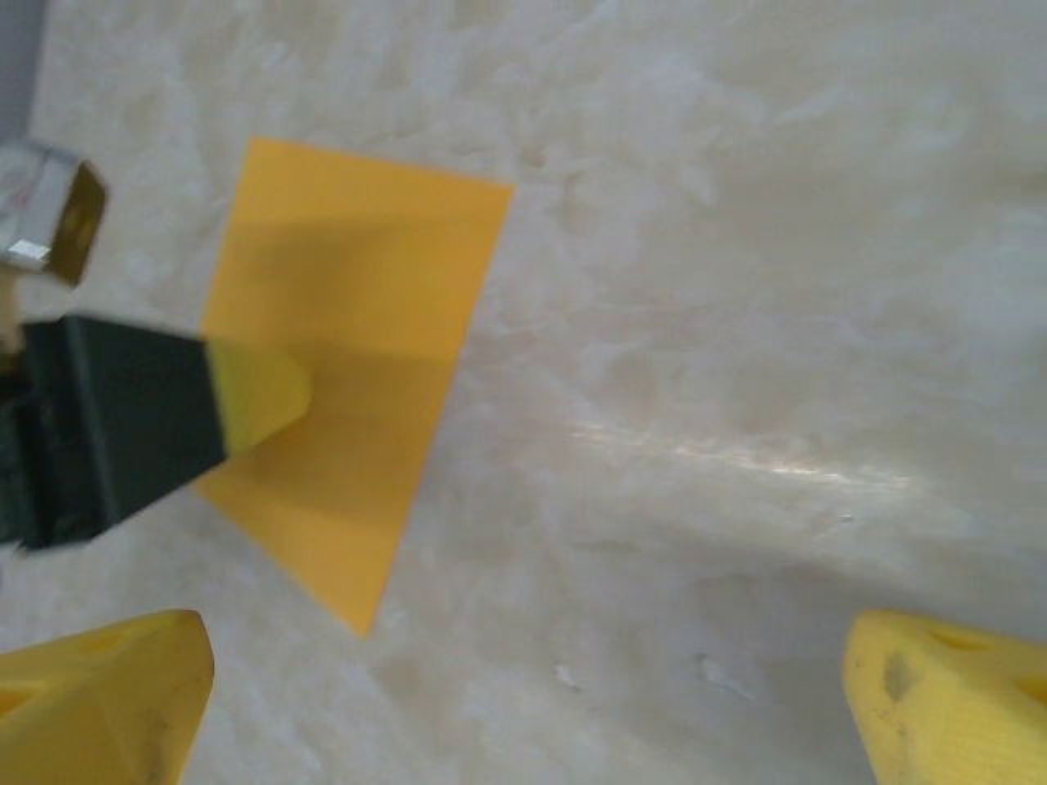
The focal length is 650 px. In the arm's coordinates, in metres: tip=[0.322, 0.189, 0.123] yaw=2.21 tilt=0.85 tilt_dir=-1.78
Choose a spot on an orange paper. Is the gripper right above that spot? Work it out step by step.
Orange paper: pixel (354, 260)
Where the gripper would land: (763, 569)
Error right in the picture: about -0.173 m
Error up in the picture: about 0.129 m
Picture right, in the arm's axes = (cos(yaw), sin(yaw)) = (cos(2.21), sin(2.21)) = (-0.597, 0.803)
Picture up, in the arm's axes = (-sin(yaw), cos(yaw)) = (-0.803, -0.597)
Move = error right * picture right + error up * picture up = -0.173 * (-0.597, 0.803) + 0.129 * (-0.803, -0.597) = (0.000, -0.216) m
Target = tip + move = (0.322, 0.189) + (0.000, -0.216) = (0.322, -0.027) m
Length of the move = sqrt(0.000^2 + (-0.216)^2) = 0.216 m
Lined up (within 0.02 m)? 0.216 >= 0.02, so no
